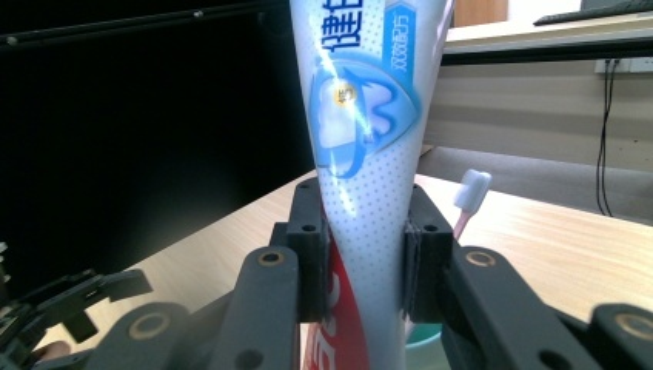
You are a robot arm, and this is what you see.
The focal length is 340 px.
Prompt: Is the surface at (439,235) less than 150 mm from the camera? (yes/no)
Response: Yes.

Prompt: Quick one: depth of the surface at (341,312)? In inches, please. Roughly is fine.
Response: Roughly 3 in from the viewpoint.

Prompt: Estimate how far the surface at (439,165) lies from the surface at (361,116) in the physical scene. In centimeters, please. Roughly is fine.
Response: The distance is about 164 cm.

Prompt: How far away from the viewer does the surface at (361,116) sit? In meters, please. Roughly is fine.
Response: Somewhere near 0.08 m.

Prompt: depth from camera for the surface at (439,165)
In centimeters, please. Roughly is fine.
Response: I'd estimate 163 cm.

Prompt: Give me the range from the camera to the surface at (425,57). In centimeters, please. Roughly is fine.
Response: Its depth is about 8 cm.

